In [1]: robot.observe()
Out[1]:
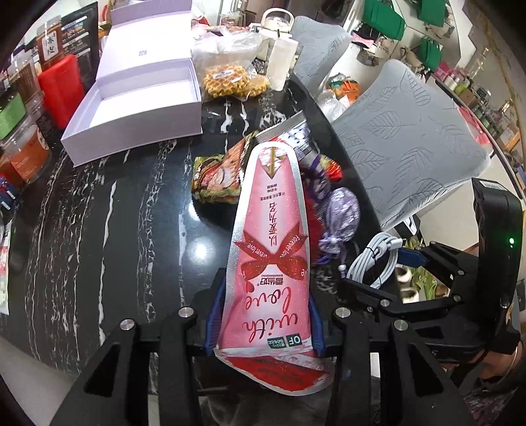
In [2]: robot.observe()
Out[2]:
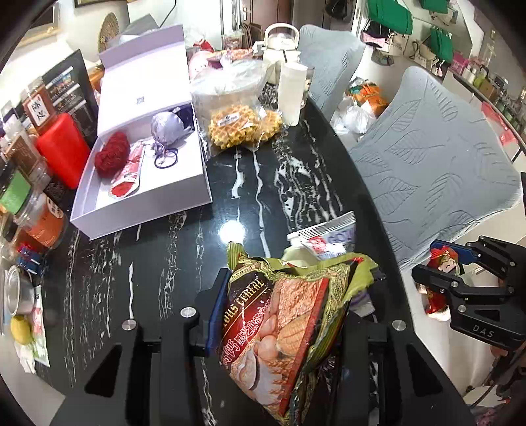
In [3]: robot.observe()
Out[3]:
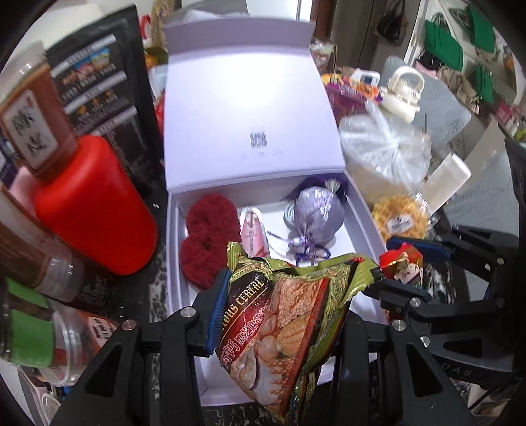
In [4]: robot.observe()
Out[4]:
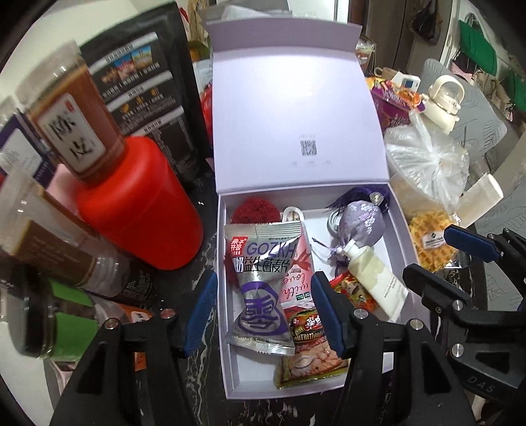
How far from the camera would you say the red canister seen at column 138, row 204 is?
About 13.8 centimetres.
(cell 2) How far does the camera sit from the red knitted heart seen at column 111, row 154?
About 26.7 centimetres.
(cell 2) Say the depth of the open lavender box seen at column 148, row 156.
About 32.3 centimetres.
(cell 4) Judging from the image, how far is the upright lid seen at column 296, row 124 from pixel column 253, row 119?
About 5.1 centimetres.
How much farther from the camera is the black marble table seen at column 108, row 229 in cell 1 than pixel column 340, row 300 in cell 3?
11.8 centimetres.
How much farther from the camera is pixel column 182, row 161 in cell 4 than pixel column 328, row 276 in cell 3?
17.7 centimetres.
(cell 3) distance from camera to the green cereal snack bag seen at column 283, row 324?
About 6.8 centimetres.
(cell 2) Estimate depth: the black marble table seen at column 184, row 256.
About 23.8 centimetres.
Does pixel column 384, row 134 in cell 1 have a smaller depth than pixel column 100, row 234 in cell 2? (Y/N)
N.
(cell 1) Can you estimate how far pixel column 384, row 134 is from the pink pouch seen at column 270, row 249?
About 54.4 centimetres.
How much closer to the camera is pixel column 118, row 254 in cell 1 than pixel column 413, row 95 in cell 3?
10.4 centimetres.
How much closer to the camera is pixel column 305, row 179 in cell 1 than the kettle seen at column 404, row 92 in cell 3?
9.0 centimetres.
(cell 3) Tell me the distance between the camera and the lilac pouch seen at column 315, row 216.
About 20.4 centimetres.
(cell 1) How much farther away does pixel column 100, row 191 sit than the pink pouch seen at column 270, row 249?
About 10.2 centimetres.
